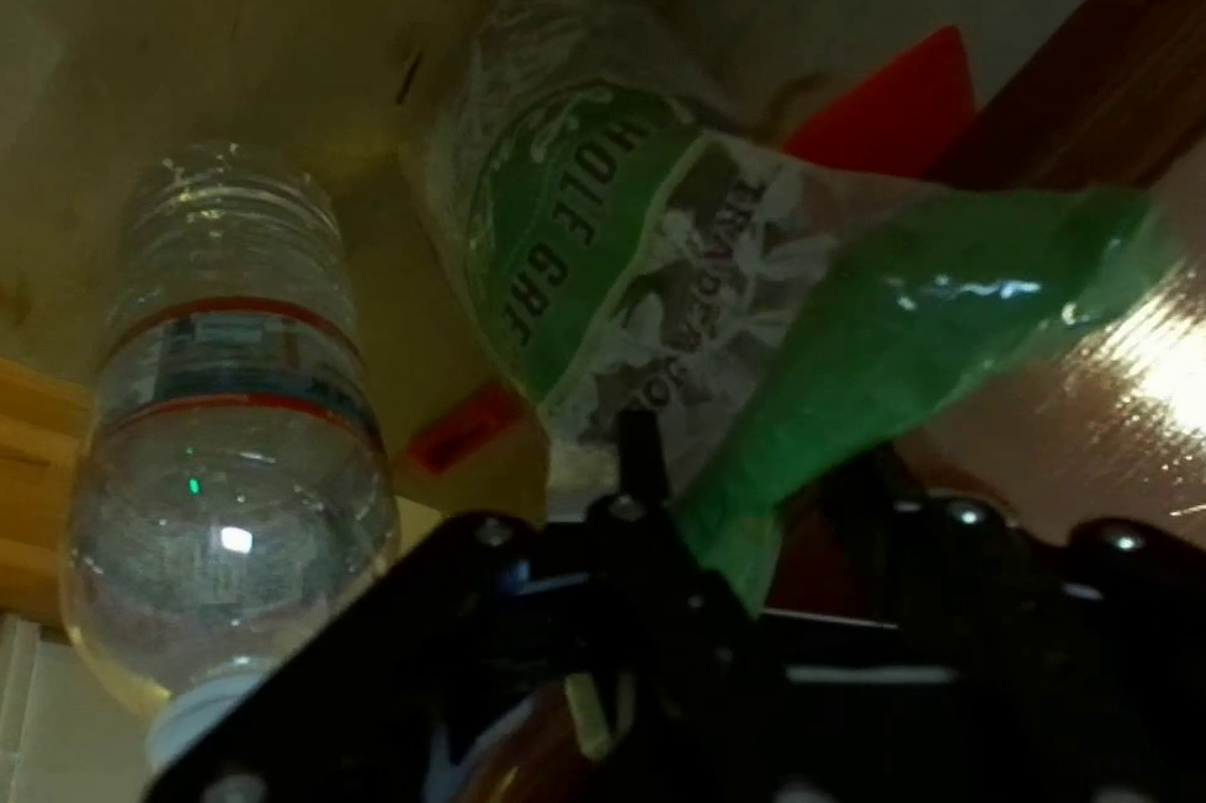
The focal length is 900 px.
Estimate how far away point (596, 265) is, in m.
0.191
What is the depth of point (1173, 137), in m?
0.184
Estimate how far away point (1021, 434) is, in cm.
22.9
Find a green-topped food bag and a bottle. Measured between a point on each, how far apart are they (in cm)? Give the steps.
Green-topped food bag: at (718, 285), depth ~ 16.9 cm
Bottle: at (230, 533), depth ~ 16.0 cm
Offset in the image plane ~ 9.9 cm
Depth offset = 16.9 - 16.0 = 0.9 cm
Straight-line distance = sqrt(offset in the image plane**2 + depth offset**2) = sqrt(9.9**2 + 0.9**2) = 9.9 cm
